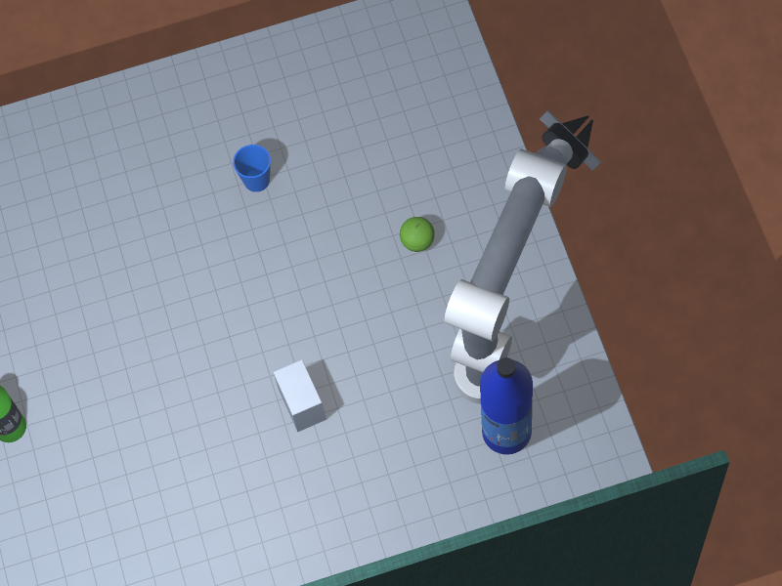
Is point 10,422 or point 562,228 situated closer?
point 10,422

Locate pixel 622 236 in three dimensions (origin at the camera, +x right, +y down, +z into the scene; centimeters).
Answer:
(52.4, -12.7, 434.6)

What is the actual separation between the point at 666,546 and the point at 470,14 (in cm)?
119.7

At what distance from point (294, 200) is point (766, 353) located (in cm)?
121.0

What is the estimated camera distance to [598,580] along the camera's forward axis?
10.365ft

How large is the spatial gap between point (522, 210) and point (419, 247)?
341 millimetres

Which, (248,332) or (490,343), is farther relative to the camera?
(248,332)

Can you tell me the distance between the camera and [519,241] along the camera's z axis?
3.198 metres

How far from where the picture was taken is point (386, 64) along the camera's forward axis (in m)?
3.721

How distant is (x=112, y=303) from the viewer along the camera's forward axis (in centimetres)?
354.8

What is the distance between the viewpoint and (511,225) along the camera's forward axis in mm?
3205

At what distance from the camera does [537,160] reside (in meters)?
3.278

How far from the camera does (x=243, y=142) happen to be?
12.041ft

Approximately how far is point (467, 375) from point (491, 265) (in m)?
0.309

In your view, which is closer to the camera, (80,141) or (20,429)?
(20,429)

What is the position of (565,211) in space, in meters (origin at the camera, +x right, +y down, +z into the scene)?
(0.398, -0.186, 4.380)

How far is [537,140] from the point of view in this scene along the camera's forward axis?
4459mm
